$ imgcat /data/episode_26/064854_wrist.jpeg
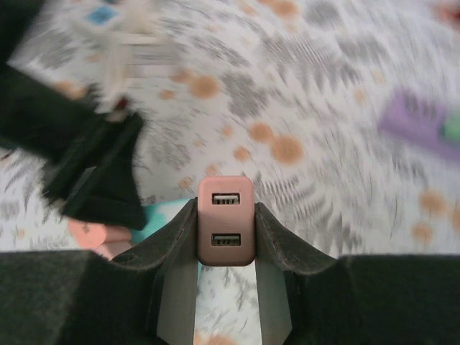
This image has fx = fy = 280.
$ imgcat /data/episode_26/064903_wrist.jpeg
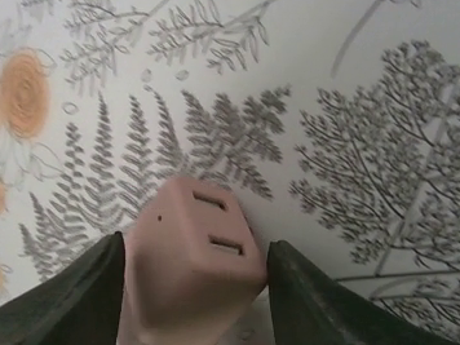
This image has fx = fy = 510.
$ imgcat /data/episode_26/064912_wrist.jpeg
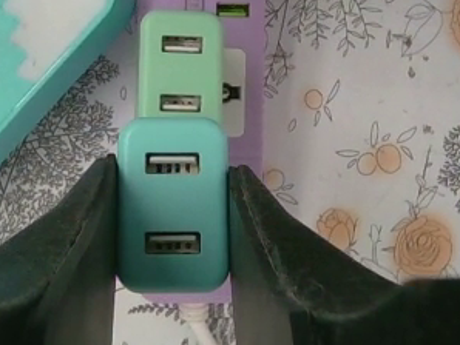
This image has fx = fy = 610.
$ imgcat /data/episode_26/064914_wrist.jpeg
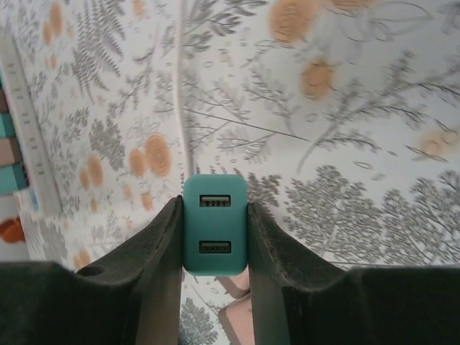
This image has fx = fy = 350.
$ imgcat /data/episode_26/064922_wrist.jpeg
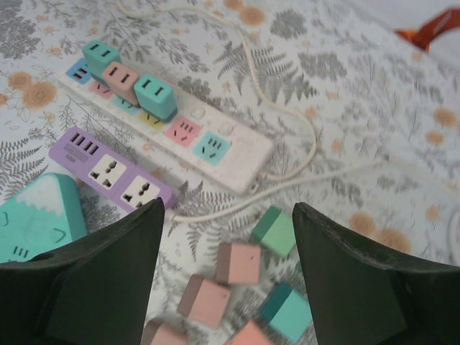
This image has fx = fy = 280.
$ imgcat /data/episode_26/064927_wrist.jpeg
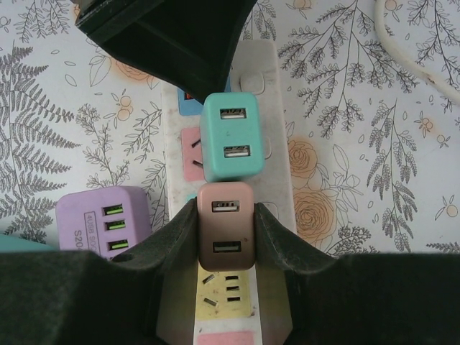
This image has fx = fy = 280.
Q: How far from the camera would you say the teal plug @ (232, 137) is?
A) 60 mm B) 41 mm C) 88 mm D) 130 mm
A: D
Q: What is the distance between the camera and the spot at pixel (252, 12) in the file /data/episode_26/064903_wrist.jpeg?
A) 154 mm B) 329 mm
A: A
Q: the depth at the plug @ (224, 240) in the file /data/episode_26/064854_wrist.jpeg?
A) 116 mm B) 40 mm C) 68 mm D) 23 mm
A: A
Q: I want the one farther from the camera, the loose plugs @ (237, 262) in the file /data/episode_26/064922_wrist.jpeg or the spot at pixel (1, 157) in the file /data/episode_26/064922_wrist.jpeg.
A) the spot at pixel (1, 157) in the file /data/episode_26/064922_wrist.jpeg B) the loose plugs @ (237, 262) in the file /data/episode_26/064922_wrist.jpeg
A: A
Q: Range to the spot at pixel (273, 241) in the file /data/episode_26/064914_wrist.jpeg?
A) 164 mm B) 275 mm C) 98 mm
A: C
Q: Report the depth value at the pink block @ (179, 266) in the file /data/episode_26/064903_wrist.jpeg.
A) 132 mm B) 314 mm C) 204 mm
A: A
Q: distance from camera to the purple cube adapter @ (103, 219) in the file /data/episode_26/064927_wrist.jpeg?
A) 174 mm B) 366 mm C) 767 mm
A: A
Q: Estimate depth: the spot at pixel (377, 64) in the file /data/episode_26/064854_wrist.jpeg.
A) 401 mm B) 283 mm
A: A
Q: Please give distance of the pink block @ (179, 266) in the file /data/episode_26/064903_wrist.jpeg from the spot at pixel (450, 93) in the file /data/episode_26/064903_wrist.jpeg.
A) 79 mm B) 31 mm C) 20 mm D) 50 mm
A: A
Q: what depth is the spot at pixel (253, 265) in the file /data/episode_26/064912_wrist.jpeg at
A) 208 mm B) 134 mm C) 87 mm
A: C
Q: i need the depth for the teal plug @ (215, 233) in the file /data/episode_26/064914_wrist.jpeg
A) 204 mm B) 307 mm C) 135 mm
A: C
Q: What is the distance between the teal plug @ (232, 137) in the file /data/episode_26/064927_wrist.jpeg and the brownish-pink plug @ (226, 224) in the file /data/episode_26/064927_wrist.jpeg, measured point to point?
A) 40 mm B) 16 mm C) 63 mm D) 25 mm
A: A
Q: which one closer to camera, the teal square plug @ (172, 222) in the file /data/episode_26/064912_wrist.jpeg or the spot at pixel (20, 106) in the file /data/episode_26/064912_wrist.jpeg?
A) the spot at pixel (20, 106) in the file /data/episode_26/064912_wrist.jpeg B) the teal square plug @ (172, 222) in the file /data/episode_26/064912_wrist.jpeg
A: B
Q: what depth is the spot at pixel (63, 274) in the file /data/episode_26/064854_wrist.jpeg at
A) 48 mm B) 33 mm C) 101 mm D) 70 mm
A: B
